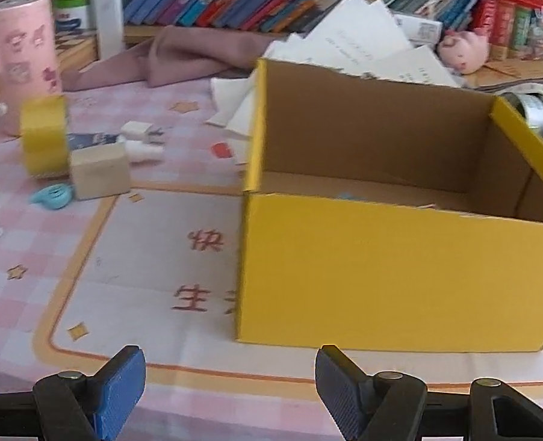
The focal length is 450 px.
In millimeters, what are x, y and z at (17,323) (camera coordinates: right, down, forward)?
(-175, 70, 268)

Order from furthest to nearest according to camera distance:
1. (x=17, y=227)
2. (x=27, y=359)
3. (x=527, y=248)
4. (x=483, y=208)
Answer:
(x=483, y=208)
(x=17, y=227)
(x=27, y=359)
(x=527, y=248)

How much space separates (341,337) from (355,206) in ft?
0.332

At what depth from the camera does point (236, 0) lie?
0.713 metres

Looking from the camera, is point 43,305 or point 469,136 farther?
point 469,136

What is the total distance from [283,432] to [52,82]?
1.497 feet

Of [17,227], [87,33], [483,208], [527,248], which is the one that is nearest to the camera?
[527,248]

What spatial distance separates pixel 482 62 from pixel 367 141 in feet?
1.415

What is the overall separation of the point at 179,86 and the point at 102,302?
403 mm

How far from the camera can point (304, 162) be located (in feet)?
1.402

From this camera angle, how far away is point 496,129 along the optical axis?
0.379 metres

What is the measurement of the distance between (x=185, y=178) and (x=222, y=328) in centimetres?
18.3

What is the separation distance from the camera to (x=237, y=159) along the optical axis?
462 millimetres

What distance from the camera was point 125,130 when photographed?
0.446 meters

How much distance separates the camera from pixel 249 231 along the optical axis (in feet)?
0.730

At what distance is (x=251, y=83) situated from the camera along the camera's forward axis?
590 millimetres

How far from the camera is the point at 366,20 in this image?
2.111 feet

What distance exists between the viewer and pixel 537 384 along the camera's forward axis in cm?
27.0

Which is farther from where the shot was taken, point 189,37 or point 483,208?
point 189,37

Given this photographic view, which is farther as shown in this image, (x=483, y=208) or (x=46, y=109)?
(x=483, y=208)

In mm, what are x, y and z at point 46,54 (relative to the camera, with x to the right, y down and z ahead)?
(-252, -195, 444)

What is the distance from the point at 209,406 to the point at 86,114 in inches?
16.72

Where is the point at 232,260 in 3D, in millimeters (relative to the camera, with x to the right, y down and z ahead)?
(-30, 30, 342)
